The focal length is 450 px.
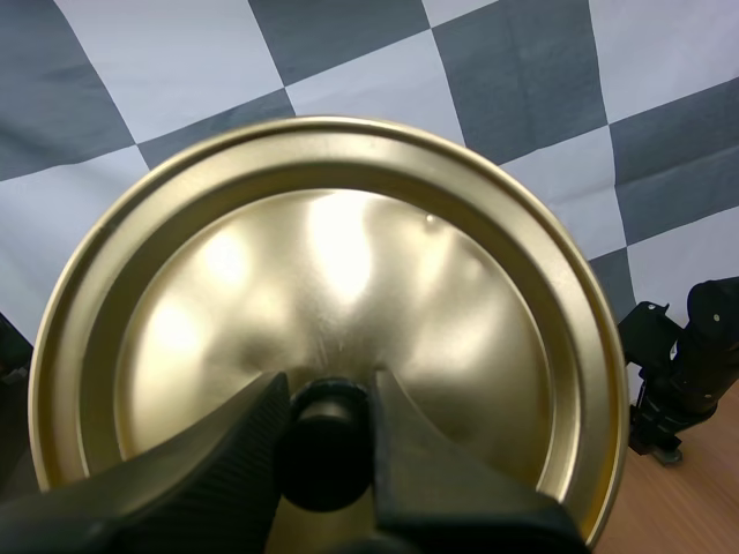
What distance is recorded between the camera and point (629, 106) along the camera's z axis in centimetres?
49.1

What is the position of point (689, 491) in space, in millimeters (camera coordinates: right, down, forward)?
(361, 249, 514)

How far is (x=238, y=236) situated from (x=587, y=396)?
12.6cm

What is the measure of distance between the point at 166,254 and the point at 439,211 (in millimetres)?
93

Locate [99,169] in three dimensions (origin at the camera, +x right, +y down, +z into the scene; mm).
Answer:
(-281, -109, 451)

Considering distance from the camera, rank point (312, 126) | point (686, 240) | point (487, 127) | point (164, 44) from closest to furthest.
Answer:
1. point (312, 126)
2. point (164, 44)
3. point (487, 127)
4. point (686, 240)

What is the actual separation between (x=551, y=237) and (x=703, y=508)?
0.538 m

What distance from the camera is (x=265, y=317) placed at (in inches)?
5.88

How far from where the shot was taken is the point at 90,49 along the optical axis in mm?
414

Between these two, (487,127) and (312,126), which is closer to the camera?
(312,126)

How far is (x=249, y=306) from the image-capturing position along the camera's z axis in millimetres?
150

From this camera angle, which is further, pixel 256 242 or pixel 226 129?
pixel 226 129

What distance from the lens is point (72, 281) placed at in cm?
14.0

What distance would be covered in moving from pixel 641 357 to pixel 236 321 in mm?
444

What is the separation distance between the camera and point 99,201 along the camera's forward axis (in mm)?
463

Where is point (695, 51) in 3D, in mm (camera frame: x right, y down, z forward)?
(342, -242, 478)

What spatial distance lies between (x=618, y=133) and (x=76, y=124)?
0.568 meters

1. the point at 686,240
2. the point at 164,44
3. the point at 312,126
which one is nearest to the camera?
the point at 312,126

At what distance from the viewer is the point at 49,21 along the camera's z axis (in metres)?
0.400

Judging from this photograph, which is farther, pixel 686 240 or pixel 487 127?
pixel 686 240

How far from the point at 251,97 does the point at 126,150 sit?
0.448ft

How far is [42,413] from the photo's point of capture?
14.0 cm

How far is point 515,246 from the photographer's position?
14.7 cm
